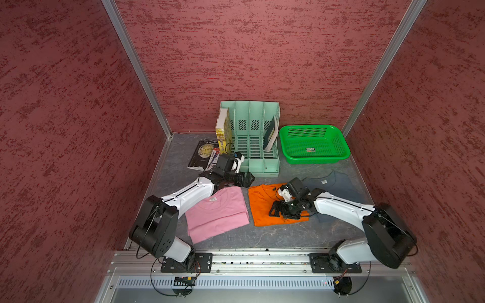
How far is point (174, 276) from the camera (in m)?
0.729
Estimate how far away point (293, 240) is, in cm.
81.6
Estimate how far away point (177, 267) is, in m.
0.691
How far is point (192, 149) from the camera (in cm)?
114.5
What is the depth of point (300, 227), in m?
0.855
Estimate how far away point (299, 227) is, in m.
0.855
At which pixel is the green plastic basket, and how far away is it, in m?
(300, 144), 1.171 m
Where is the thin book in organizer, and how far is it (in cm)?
(271, 135), 103.1 cm
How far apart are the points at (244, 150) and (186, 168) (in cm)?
36.3
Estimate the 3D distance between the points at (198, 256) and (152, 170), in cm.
57.2
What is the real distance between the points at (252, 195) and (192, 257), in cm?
38.6
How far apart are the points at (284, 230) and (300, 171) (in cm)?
34.5
